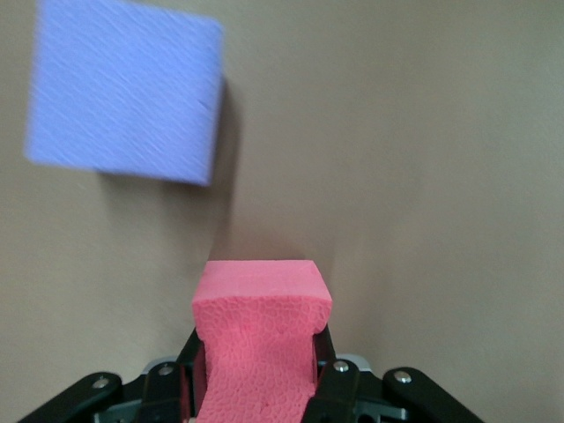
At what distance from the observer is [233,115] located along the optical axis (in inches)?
7.17

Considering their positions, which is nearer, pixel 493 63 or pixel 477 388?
pixel 493 63

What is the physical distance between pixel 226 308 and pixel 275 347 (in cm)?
2.6

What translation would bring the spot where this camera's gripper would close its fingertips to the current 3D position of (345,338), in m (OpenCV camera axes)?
(0.048, 0.017, 0.044)

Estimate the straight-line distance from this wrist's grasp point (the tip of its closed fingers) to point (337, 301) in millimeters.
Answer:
59

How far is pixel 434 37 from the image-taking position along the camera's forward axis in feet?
0.647

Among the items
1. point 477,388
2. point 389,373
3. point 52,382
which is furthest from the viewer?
point 477,388

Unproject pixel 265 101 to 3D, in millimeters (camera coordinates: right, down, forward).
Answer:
(-10, -60, 185)

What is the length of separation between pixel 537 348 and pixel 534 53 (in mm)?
193

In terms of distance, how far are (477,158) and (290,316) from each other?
156 mm

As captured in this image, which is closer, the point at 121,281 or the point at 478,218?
the point at 121,281

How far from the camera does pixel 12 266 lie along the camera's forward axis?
0.173 m

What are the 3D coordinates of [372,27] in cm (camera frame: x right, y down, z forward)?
(5.0, -10.5, 19.1)

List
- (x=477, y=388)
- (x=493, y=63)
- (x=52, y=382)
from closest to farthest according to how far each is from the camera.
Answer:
(x=52, y=382) → (x=493, y=63) → (x=477, y=388)

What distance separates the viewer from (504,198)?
21.5 cm

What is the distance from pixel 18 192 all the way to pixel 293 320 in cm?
15.2

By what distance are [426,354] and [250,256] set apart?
13.2cm

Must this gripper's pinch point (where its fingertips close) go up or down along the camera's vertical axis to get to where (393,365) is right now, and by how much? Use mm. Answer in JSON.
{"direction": "down", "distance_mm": 37}

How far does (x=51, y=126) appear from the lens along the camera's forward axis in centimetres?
11.8

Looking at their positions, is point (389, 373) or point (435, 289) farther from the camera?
point (435, 289)

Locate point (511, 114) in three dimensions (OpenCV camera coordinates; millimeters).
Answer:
(141, -61, 210)

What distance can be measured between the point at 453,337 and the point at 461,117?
13.9 centimetres

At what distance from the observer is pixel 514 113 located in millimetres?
210

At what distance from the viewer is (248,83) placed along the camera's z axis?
0.183 meters

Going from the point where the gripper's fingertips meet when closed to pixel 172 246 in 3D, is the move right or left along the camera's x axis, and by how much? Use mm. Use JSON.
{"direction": "left", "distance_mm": 49}

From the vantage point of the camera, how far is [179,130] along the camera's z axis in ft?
0.404

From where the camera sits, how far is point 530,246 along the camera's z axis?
221 mm
